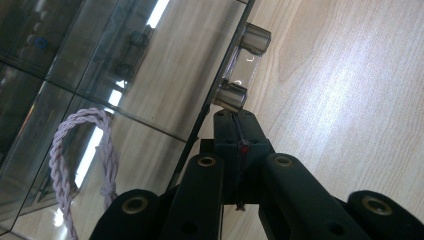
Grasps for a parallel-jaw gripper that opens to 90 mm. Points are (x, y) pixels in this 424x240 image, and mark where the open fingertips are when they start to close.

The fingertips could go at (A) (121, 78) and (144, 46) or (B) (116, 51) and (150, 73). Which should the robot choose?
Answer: B

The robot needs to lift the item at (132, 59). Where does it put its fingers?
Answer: [[117, 52], [148, 73]]

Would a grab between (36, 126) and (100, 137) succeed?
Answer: No

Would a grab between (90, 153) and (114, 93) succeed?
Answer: Yes

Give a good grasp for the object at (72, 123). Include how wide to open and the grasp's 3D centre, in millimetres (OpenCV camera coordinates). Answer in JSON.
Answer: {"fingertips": [[58, 111], [80, 147]], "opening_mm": 36, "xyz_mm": [-114, 7, 172]}

